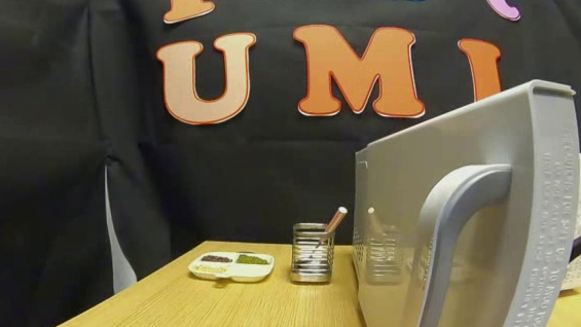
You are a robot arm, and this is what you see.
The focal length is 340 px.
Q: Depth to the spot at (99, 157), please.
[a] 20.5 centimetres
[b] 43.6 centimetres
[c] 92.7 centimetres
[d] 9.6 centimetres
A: c
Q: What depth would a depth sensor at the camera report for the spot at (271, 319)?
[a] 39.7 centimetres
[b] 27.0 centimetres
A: a
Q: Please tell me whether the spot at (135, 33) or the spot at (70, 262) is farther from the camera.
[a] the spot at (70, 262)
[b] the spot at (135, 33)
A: b
